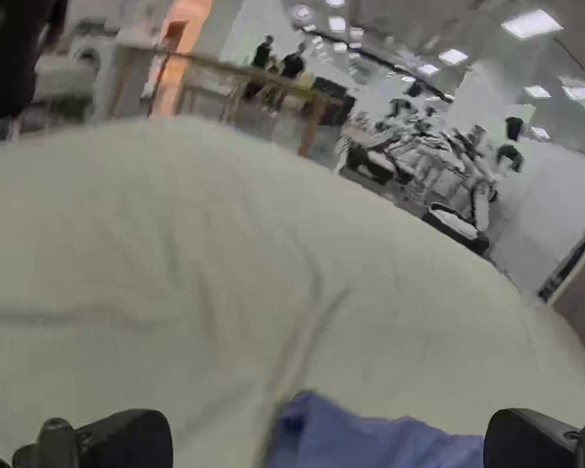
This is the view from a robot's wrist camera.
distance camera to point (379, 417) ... 22.8 cm
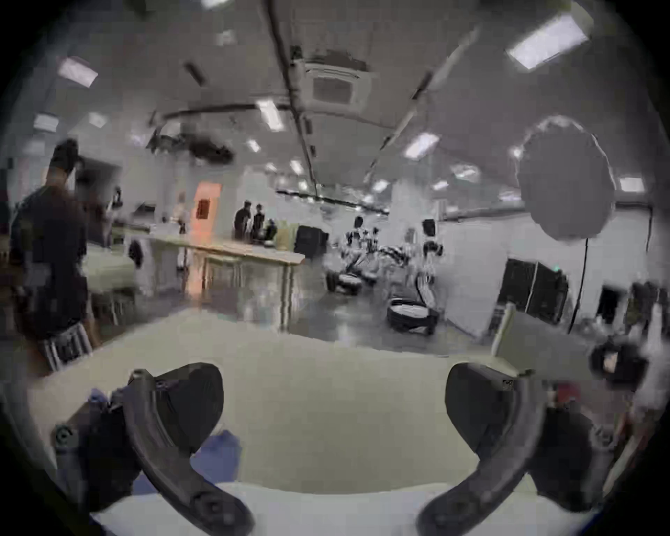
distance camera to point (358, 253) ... 366.8 cm
